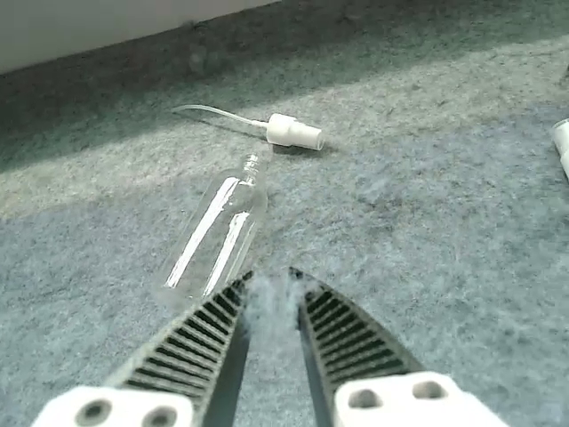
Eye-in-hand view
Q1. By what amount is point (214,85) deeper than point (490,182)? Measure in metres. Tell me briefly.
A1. 0.108 metres, approximately.

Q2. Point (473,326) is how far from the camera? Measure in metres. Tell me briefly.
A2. Depth: 0.218 metres.

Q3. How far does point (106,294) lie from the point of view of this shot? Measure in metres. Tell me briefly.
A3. Somewhere near 0.266 metres.

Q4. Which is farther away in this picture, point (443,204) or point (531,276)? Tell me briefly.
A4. I'd go with point (443,204).

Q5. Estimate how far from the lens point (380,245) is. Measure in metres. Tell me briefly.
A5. Its depth is about 0.254 metres.

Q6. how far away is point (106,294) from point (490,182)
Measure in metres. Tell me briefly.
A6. It's about 0.264 metres.

